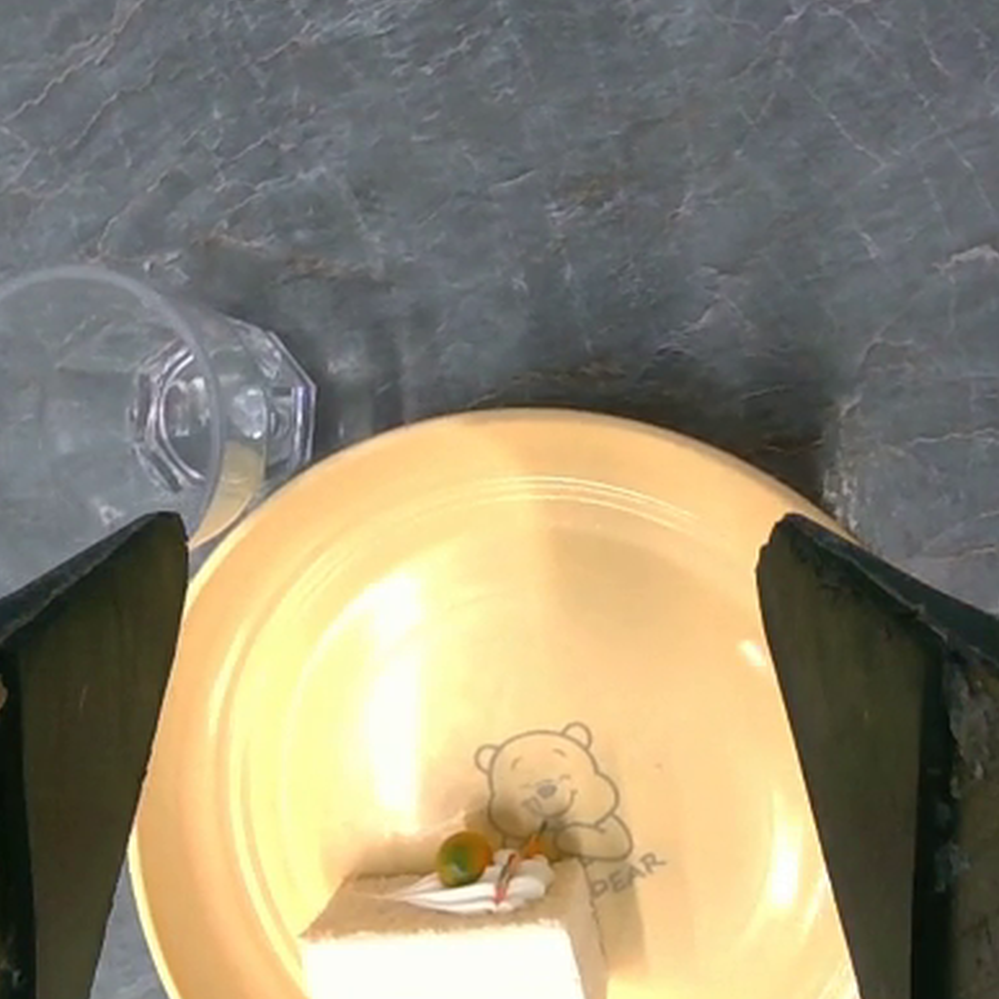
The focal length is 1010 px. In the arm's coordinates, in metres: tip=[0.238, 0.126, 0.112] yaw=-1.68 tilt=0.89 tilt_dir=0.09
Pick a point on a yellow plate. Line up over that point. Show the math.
Yellow plate: pixel (496, 610)
Going straight down, the gripper lands at: (555, 494)
Error right in the image ≈ -0.016 m
Error up in the image ≈ -0.029 m
Image right, in the arm's axes = (cos(yaw), sin(yaw)) = (cos(-1.68), sin(-1.68)) = (-0.109, -0.994)
Image up, in the arm's axes = (-sin(yaw), cos(yaw)) = (0.994, -0.109)
Move = error right · image right + error up · image up = -0.016 · (-0.109, -0.994) + (-0.029) · (0.994, -0.109) = (-0.027, 0.019) m
Goal = tip + move = (0.238, 0.126) + (-0.027, 0.019) = (0.211, 0.145) m
Length of the move = √((-0.027)² + 0.019²) = 0.033 m
Lined up already (within 0.02 m)? 0.033 ≥ 0.02, so no
